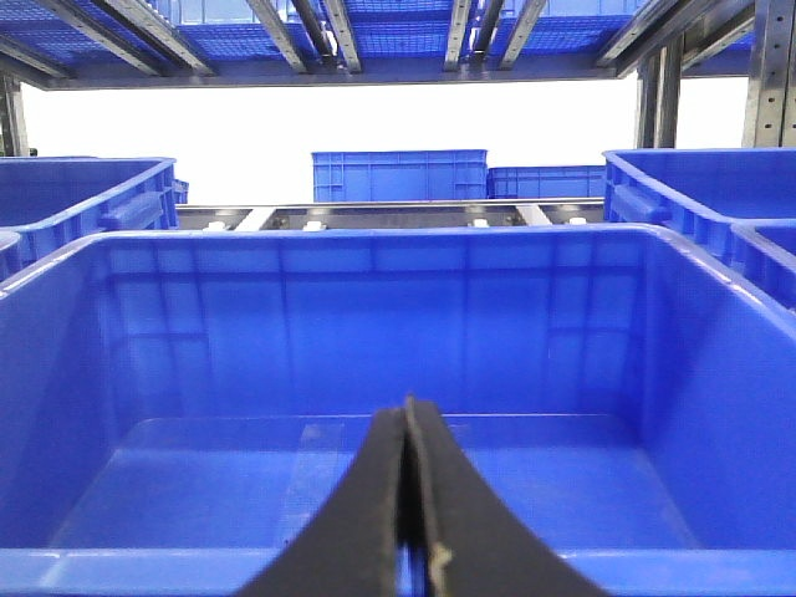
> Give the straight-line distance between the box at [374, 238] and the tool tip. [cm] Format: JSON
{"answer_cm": 34.2}
